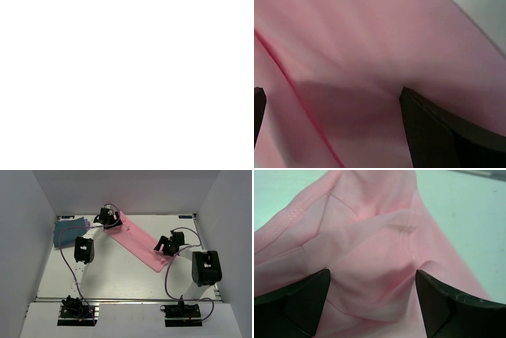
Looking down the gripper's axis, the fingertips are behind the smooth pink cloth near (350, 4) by four centimetres.
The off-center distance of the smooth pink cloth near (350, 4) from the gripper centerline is one centimetre right.
